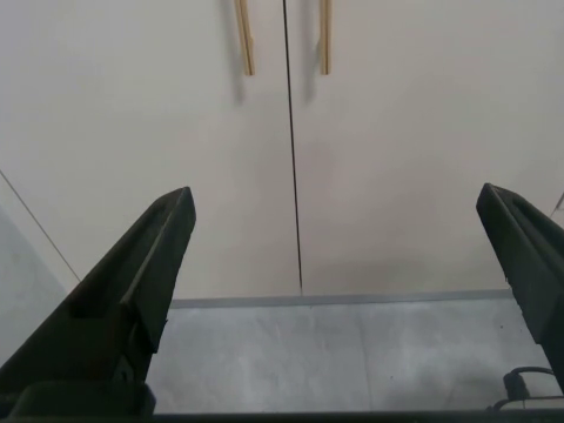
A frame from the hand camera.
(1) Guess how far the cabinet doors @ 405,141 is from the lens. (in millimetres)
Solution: About 446 mm from the camera.
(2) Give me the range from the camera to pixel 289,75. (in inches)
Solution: I'd say 15.6 in.
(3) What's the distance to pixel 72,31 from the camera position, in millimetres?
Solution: Its depth is about 380 mm.
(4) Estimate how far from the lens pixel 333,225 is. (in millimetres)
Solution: Looks like 543 mm.
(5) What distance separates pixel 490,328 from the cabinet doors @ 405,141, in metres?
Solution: It's about 0.477 m.
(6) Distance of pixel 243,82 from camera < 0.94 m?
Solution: Yes
